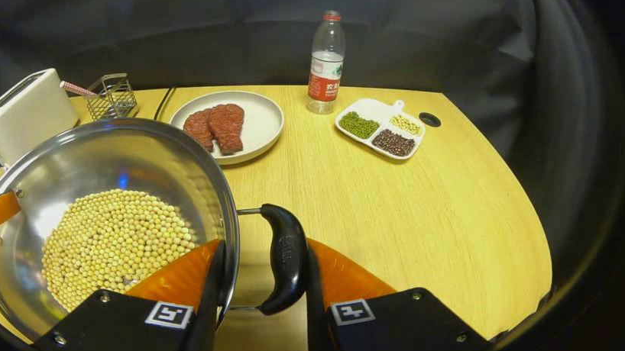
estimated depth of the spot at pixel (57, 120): 26.7 cm.
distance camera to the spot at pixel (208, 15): 37.6 cm.
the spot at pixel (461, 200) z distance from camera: 35.3 cm.
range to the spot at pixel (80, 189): 17.7 cm.
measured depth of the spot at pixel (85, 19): 26.2 cm.
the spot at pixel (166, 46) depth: 40.4 cm.
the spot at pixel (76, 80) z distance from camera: 37.7 cm.
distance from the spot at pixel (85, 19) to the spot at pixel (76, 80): 21.1 cm.
